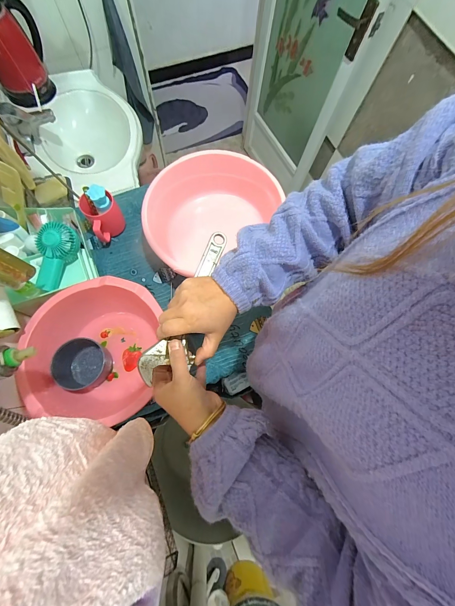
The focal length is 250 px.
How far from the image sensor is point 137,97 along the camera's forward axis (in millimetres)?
1120

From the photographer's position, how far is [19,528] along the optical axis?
5.21 inches

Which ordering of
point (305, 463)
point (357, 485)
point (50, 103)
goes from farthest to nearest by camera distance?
point (50, 103) > point (305, 463) > point (357, 485)

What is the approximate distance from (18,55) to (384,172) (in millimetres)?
1103

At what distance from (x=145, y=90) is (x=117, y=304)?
3.646ft

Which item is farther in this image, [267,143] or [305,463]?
[267,143]

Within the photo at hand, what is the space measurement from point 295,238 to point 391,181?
0.110 metres

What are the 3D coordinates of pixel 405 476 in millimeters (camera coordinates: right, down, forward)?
(100, 98, 144)

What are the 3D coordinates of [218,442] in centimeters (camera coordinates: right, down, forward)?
(-1.0, 14.9, 26.7)

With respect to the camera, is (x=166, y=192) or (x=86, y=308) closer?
(x=86, y=308)

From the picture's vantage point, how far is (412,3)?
762 mm

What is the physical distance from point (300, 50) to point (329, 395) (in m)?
1.397

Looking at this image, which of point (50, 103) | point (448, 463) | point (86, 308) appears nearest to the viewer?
point (448, 463)

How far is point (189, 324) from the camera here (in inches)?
12.29

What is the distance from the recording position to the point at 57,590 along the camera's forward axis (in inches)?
4.58

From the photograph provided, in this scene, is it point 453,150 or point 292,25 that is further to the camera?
point 292,25

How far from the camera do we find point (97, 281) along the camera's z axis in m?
0.517

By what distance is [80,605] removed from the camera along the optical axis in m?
0.123

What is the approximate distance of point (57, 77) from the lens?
2.756 feet

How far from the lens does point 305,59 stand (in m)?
1.029

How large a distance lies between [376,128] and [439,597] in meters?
1.337

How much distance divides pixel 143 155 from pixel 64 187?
2.573 ft

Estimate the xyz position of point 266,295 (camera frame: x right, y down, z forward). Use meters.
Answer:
(0.052, -0.010, 0.339)
